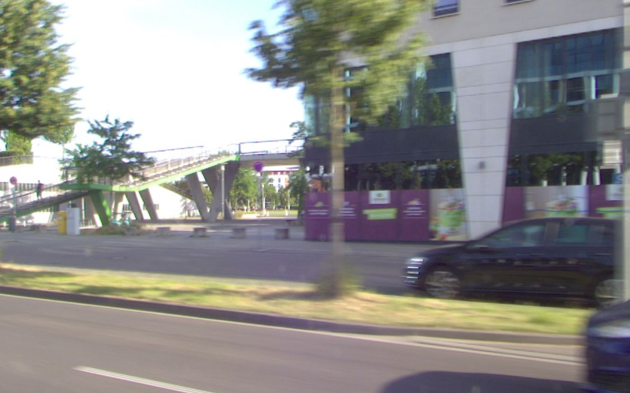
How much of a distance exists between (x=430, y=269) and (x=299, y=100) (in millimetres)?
3782

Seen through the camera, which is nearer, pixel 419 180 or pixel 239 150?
pixel 419 180

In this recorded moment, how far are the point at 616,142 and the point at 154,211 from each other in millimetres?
63987

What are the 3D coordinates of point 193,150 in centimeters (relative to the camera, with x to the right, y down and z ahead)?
(-1203, -436, 5549)

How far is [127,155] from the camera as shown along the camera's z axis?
3327 cm

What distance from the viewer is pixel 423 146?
870 inches

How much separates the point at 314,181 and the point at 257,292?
46.5 ft

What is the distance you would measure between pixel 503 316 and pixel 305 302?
9.12ft

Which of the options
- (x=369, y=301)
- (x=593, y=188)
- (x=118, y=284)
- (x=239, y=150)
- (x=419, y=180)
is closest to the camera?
(x=369, y=301)

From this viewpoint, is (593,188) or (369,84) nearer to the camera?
(369,84)

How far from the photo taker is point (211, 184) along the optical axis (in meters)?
65.3

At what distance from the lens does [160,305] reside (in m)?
8.93

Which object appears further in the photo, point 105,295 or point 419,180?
point 419,180

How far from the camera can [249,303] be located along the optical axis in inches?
352

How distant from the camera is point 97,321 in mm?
7994

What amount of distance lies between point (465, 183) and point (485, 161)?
3.30 feet

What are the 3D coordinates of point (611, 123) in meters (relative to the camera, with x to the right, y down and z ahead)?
(4.13, -0.97, 8.44)

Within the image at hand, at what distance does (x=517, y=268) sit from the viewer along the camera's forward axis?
958 cm

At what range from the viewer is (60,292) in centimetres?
1005

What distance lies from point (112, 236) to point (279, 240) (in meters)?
10.1

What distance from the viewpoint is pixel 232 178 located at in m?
58.2

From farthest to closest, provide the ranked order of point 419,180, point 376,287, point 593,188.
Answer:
point 419,180, point 593,188, point 376,287

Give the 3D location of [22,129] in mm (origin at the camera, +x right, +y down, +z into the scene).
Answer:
(-7192, -1586, 13470)
